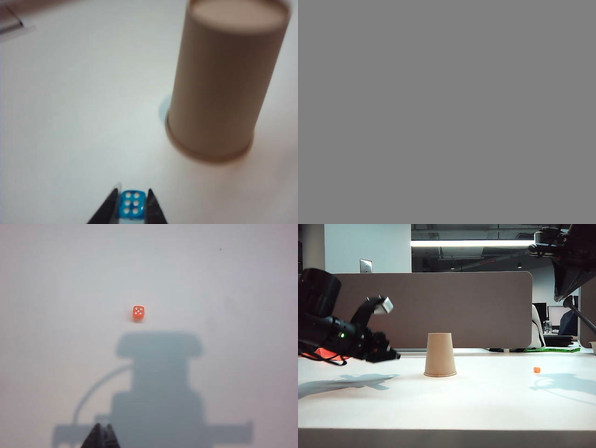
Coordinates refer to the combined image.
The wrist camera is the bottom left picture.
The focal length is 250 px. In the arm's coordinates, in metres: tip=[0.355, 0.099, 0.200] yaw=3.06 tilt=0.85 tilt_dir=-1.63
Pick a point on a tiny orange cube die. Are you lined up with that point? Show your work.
Tiny orange cube die: pixel (138, 312)
Spot straight below the gripper: (123, 411)
Offset right in the image ≈ 0.014 m
Offset up in the image ≈ 0.101 m
Image right, in the arm's axes = (cos(yaw), sin(yaw)) = (cos(3.06), sin(3.06)) = (-0.997, 0.082)
Image up, in the arm's axes = (-sin(yaw), cos(yaw)) = (-0.082, -0.997)
Move = offset right × image right + offset up × image up = 0.014 × (-0.997, 0.082) + 0.101 × (-0.082, -0.997) = (-0.022, -0.100) m
New position = tip + move = (0.355, 0.099) + (-0.022, -0.100) = (0.333, -0.001) m
Distance to move = √((-0.022)² + (-0.100)²) = 0.102 m
Lined up (within 0.02 m)? 0.102 ≥ 0.02, so no
